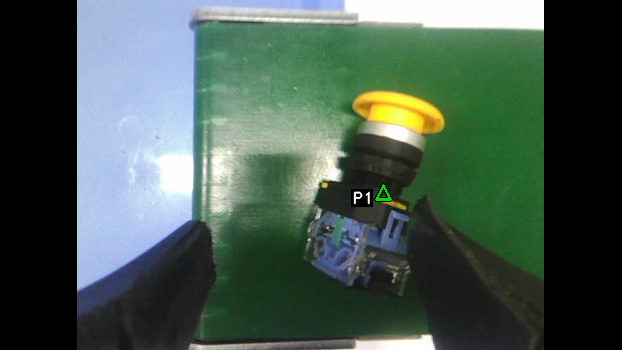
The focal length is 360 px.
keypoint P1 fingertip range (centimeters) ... 4.2
